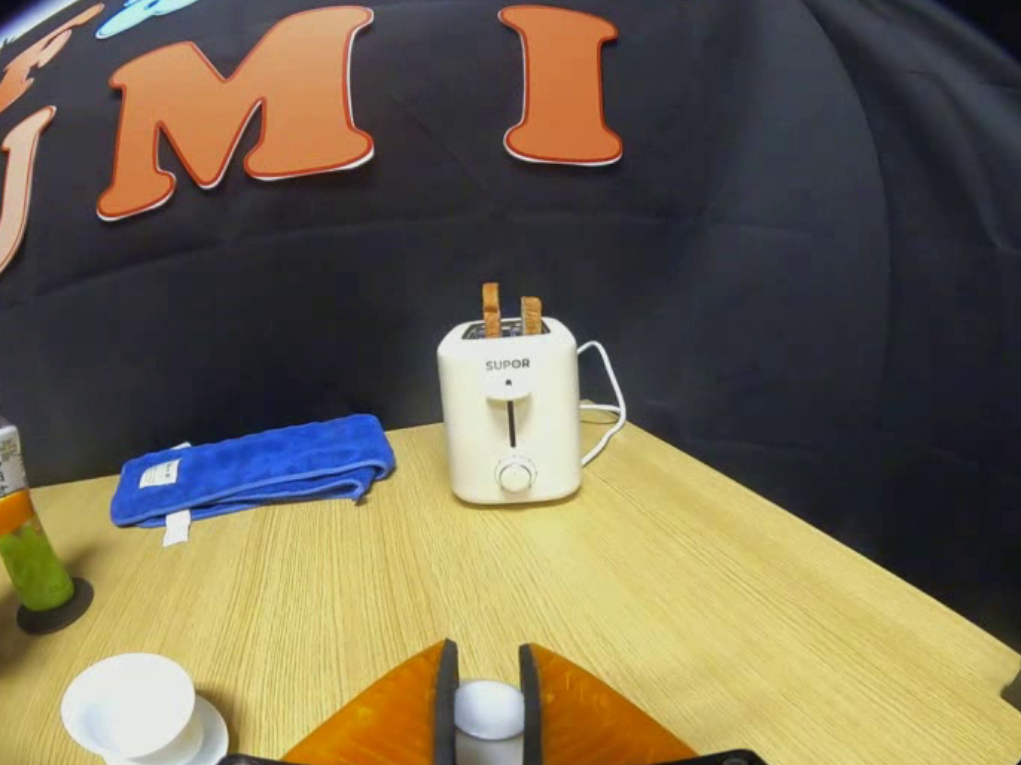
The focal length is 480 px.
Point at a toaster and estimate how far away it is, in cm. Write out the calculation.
Position in the image: (508, 377)
Endpoints: (444, 415), (578, 406)
Size in pixels = sqrt((578 - 444)**2 + (415 - 406)**2) = 134 px
True size ~ 12.0 cm
Distance = focal length * true size / size in pixels = 480 * 12.0 / 134 = 43.0 cm
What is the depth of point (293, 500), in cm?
50.7
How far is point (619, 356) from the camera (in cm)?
68.9
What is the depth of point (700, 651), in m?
0.23
